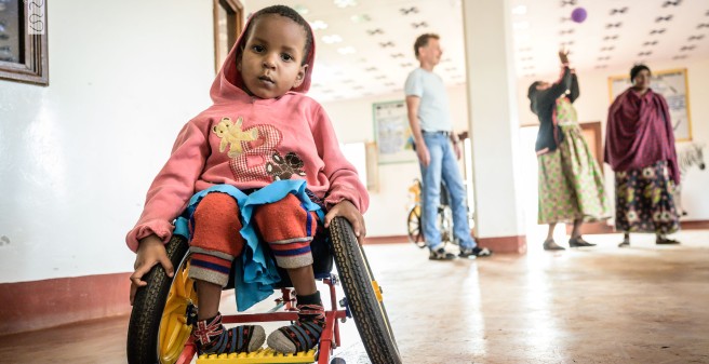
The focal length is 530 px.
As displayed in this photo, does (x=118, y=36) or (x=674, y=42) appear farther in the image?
(x=674, y=42)

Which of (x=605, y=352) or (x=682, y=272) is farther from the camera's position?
(x=682, y=272)

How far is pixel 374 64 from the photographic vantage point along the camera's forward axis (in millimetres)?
8672

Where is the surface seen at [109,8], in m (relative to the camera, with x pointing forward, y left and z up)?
(2.20, 1.01, 0.72)

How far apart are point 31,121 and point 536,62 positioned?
27.7ft

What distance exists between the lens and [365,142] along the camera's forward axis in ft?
36.3

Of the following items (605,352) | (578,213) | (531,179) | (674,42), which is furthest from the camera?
(531,179)

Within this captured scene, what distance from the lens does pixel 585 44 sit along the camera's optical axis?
8203mm

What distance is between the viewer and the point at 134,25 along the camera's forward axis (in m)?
2.30

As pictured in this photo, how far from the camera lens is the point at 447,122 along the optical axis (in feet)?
13.0

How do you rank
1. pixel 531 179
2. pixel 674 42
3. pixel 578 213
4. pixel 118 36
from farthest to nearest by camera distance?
1. pixel 531 179
2. pixel 674 42
3. pixel 578 213
4. pixel 118 36

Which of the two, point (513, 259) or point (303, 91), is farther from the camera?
point (513, 259)

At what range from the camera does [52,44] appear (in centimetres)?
201

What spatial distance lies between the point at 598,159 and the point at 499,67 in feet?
20.5

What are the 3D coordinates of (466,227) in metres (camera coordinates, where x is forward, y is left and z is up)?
(3.91, -0.82, -0.33)

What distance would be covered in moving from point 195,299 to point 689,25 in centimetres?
852

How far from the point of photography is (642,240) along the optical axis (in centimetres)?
528

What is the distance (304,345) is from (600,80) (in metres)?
10.2

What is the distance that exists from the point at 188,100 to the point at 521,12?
213 inches

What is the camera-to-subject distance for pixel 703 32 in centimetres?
788

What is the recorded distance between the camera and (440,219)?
5.52 meters

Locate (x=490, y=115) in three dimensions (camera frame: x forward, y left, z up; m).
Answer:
(4.39, -1.11, 0.55)

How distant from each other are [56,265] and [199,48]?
4.08 feet
